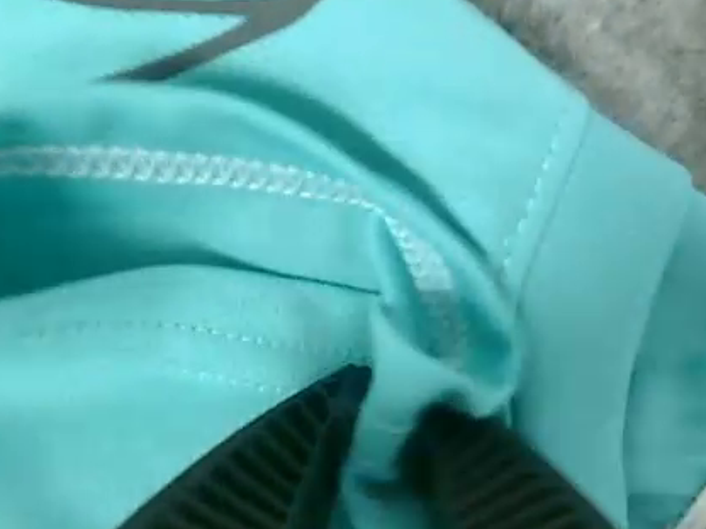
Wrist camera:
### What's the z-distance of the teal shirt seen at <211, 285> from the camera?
12.4 centimeters.

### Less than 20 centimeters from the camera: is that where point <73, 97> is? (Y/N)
Y.

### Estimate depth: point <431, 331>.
12.2 centimeters.

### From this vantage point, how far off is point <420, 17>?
11.7 centimeters.

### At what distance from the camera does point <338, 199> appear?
12.0 centimeters.

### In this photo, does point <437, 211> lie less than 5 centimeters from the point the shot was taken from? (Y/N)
N.

